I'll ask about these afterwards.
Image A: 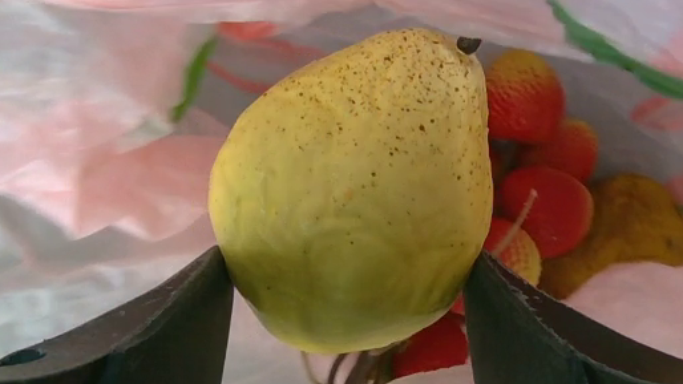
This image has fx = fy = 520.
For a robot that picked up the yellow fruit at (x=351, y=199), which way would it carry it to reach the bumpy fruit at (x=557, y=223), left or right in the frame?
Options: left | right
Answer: right
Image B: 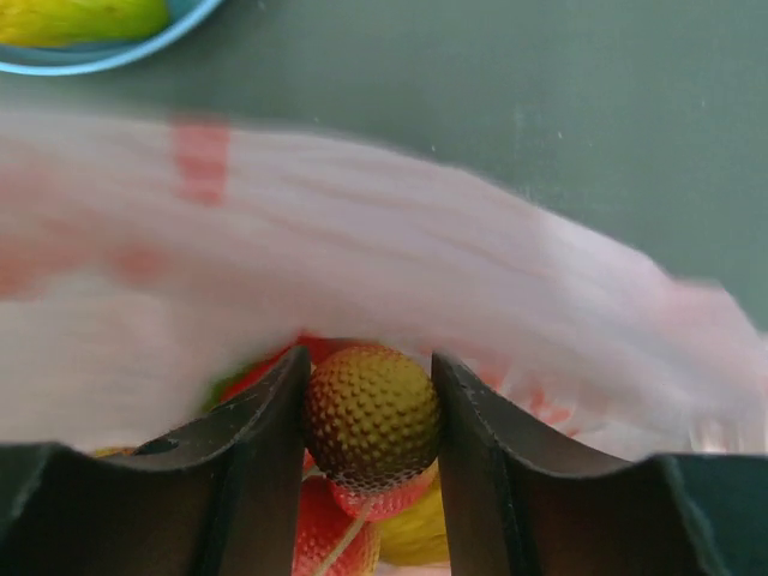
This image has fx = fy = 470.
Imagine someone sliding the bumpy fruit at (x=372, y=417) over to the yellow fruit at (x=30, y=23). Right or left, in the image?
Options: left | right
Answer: left
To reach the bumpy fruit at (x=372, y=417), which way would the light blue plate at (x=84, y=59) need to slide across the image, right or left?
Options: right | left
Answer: right
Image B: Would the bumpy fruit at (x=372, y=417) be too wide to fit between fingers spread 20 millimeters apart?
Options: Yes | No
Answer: Yes
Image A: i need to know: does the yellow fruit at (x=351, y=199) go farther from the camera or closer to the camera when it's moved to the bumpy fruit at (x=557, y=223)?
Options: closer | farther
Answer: farther
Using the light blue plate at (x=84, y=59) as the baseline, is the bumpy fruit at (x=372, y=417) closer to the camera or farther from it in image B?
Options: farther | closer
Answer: closer
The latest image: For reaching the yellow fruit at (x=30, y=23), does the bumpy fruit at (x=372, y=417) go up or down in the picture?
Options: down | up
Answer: up
